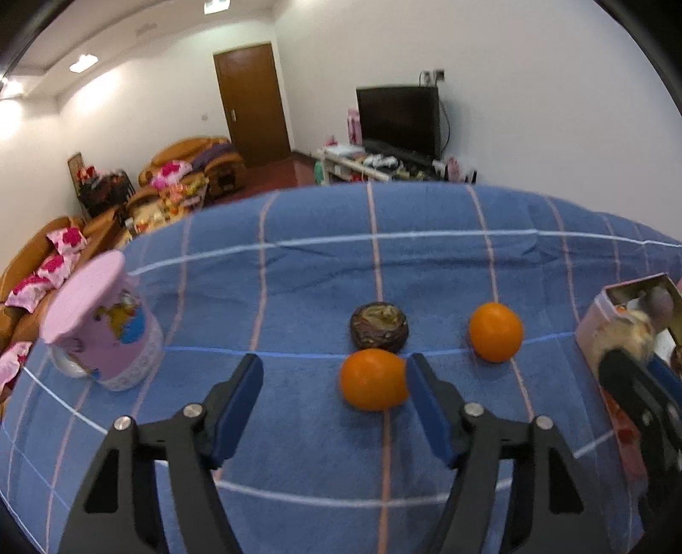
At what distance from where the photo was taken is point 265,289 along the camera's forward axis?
204mm

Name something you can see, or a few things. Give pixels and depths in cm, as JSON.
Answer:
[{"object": "orange", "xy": [373, 379], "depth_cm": 12.3}, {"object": "blue cloth", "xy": [299, 264], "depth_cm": 19.9}]

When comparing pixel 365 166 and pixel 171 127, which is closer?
pixel 365 166

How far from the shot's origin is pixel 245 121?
3.16 m

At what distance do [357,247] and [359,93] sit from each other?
1892 mm

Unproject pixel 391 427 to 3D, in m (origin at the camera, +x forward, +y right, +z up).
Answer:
(0.126, 0.032, -0.074)

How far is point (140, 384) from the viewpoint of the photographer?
0.521 ft

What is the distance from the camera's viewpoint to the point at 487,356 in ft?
0.45

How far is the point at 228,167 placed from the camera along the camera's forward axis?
8.446 ft

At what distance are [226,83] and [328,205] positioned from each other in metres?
4.15

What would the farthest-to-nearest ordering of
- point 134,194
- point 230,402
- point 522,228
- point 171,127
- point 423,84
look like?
1. point 171,127
2. point 134,194
3. point 423,84
4. point 522,228
5. point 230,402

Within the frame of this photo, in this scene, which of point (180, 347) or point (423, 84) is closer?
point (180, 347)

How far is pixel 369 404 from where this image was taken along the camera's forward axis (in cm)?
12.4

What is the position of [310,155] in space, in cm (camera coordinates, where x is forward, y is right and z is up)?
(329.2, -32.3, 189.5)

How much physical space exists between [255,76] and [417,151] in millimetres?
3263

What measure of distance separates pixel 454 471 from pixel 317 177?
2657mm

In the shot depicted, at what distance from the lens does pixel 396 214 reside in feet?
0.63

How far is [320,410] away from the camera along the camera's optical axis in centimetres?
13.8
